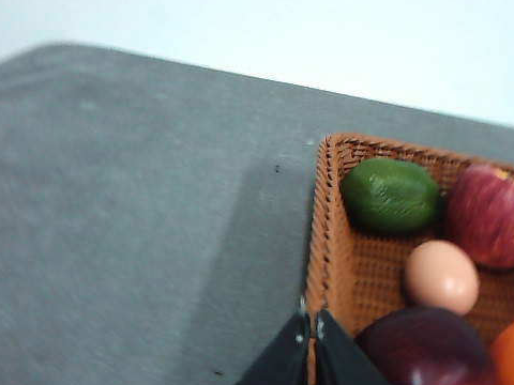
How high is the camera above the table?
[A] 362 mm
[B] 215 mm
[B]
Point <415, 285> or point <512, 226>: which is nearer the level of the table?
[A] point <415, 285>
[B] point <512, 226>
[A]
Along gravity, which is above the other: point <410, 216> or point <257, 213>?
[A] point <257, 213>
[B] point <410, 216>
[B]
